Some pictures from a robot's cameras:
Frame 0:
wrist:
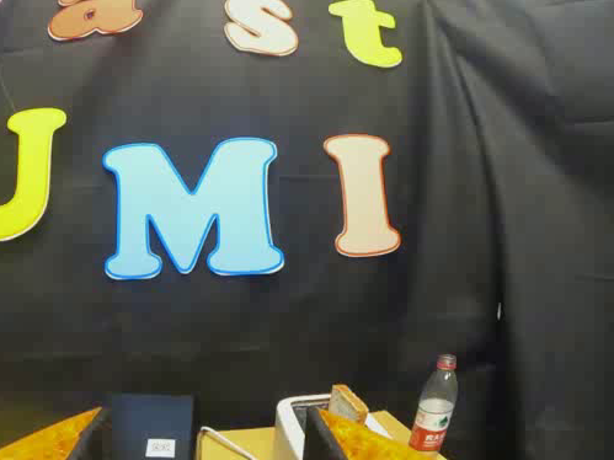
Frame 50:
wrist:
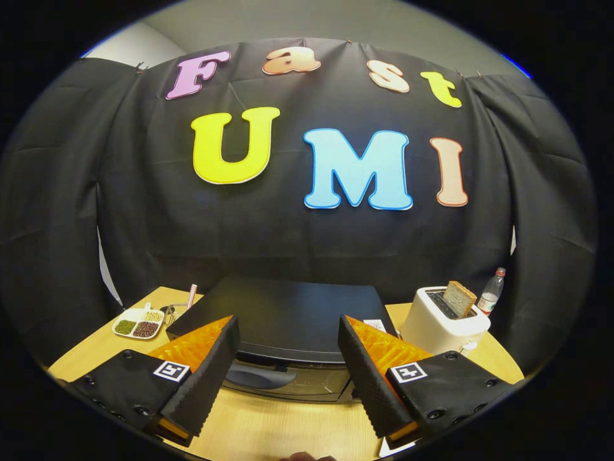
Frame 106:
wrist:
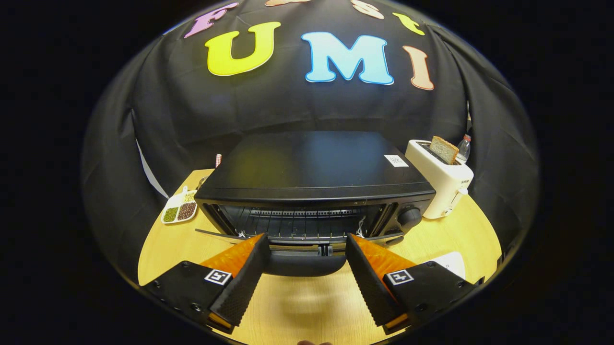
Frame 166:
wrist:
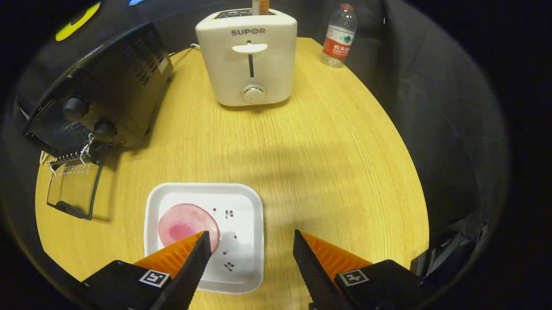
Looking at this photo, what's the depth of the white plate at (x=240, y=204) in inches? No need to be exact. Close to 7 inches.
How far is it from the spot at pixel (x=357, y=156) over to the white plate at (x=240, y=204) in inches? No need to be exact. Somewhere around 7 inches.
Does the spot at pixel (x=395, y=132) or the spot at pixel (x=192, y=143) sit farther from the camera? I think the spot at pixel (x=395, y=132).
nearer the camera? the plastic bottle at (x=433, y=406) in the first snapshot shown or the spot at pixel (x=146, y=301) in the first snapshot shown The plastic bottle at (x=433, y=406) in the first snapshot shown is closest.
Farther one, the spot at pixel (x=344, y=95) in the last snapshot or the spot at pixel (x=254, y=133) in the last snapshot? The spot at pixel (x=344, y=95) in the last snapshot is more distant.
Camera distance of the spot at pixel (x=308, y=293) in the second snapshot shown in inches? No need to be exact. About 14 inches from the camera.
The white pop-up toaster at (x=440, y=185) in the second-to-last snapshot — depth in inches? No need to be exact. Roughly 10 inches.
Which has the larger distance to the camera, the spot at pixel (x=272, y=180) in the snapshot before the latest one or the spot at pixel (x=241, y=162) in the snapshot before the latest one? The spot at pixel (x=241, y=162) in the snapshot before the latest one is more distant.
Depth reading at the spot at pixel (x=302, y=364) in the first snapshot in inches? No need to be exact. I'd say 30 inches.
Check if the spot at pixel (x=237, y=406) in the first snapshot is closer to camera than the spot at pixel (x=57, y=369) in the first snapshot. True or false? False
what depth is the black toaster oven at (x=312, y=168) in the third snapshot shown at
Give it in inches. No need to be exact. Depth: 8 inches.
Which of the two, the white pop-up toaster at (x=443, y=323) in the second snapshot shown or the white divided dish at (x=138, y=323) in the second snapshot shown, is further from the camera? The white divided dish is farther.
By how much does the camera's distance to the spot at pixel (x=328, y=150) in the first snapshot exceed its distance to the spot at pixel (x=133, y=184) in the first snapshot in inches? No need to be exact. by 5 inches
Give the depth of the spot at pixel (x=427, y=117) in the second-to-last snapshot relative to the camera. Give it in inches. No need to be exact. It's 21 inches away.
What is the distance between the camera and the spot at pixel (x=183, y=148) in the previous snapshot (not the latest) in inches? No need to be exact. It's about 19 inches away.
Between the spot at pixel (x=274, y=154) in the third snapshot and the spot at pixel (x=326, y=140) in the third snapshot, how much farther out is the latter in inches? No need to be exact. Around 2 inches, I think.
